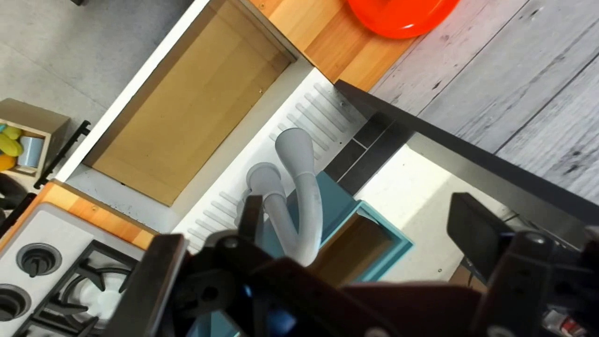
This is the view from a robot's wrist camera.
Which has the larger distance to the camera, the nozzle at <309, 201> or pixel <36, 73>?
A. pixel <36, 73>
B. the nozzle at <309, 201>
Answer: A
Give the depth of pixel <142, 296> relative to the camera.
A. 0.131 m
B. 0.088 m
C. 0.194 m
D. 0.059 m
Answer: B
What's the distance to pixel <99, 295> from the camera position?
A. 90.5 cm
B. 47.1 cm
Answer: B
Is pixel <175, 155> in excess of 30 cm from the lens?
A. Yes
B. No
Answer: A
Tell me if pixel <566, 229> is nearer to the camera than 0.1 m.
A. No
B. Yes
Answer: A
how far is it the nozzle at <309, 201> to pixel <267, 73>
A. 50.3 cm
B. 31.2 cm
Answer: B
